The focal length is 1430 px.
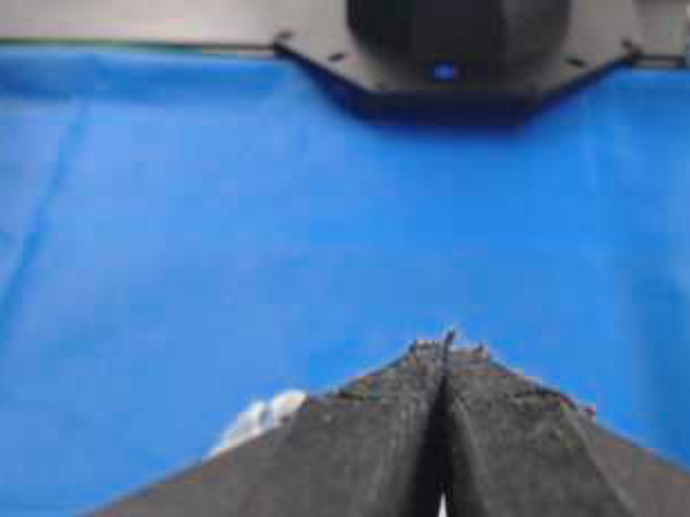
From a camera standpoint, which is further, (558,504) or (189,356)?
(189,356)

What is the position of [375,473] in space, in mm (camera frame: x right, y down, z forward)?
(2, 18, 116)

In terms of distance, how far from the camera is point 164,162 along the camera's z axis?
0.735 meters

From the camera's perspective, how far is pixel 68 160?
73.8 centimetres

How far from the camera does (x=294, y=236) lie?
676 millimetres

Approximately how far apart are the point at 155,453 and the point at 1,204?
0.678 feet

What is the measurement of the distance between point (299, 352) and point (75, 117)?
0.245 meters

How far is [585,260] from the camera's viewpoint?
655mm

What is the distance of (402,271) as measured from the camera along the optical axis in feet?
2.128

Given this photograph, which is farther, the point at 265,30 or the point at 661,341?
the point at 265,30

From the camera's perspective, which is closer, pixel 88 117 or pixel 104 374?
pixel 104 374

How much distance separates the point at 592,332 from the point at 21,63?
1.235ft

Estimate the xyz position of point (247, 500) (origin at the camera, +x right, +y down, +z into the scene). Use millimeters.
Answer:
(-7, 18, 109)

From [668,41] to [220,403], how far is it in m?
0.402

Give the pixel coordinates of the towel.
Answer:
(263, 415)

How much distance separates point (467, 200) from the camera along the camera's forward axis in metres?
0.699

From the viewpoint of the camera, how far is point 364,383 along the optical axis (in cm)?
14.5

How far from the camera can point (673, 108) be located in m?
0.772
